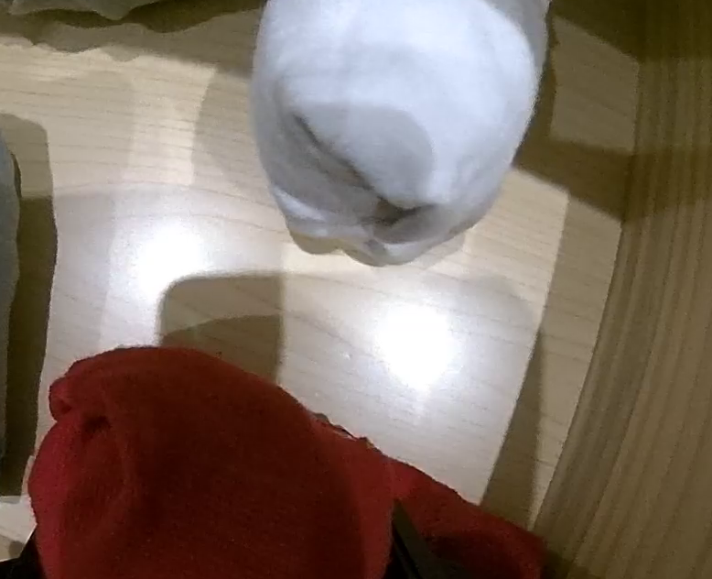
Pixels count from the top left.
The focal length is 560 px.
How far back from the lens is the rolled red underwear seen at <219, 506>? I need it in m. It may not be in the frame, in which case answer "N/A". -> about 0.08 m
